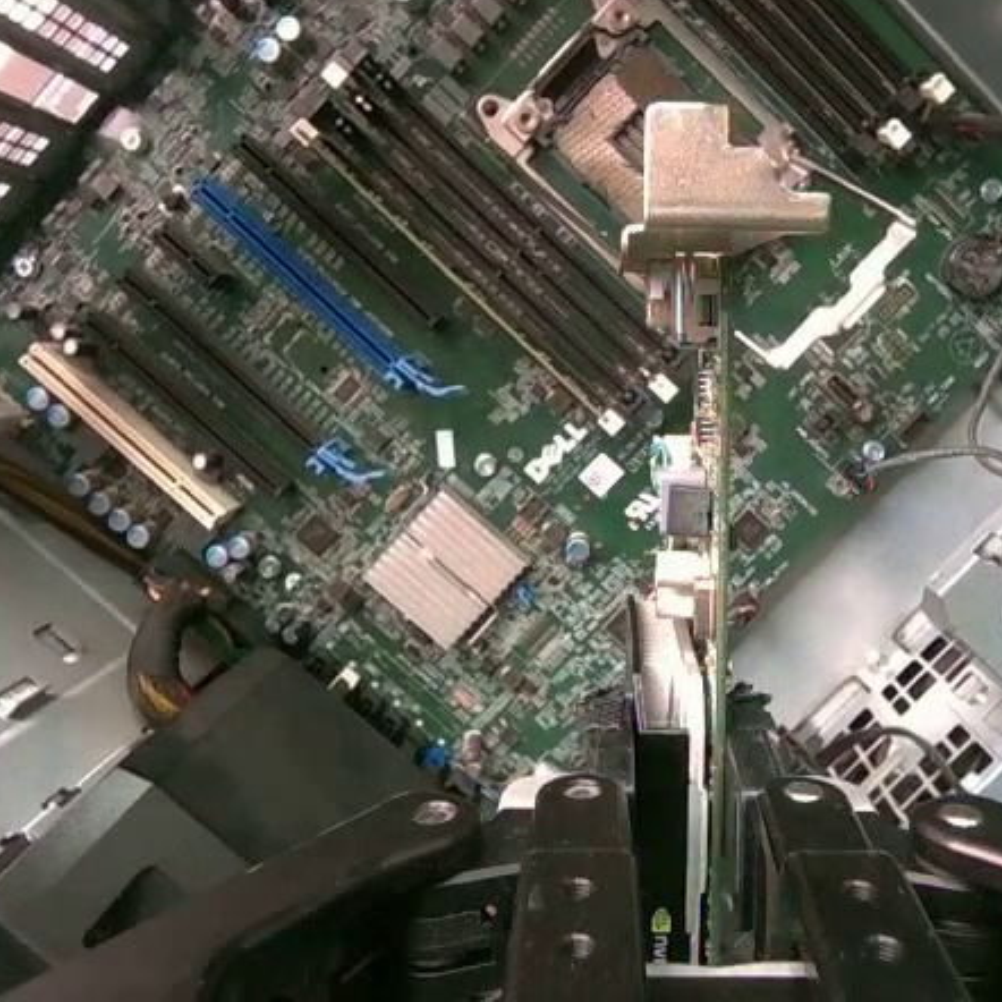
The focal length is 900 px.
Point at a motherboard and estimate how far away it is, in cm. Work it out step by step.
Pixel: (332, 343)
Opposite edges: (197, 3), (824, 549)
Span in pixels = √((824 - 197)² + (549 - 3)²) = 831 px
Real span ≈ 29.1 cm
Depth = focal length × real span / span in pixels = 900 × 29.1 / 831 = 31.5 cm
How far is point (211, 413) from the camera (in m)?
0.32
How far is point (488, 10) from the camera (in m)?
0.30
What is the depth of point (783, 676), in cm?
35.4
